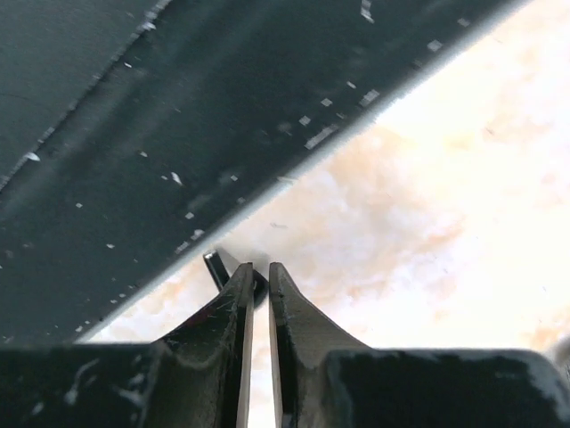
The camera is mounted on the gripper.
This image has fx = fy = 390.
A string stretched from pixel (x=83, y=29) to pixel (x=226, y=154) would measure 52 mm.
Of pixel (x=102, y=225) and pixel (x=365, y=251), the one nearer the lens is pixel (x=102, y=225).
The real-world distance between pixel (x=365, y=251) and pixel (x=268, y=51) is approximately 90 mm.
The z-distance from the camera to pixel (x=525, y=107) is 133 mm.
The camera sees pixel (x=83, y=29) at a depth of 97 mm.
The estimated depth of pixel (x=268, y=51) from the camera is 109 mm.
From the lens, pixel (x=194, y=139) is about 122 mm away.
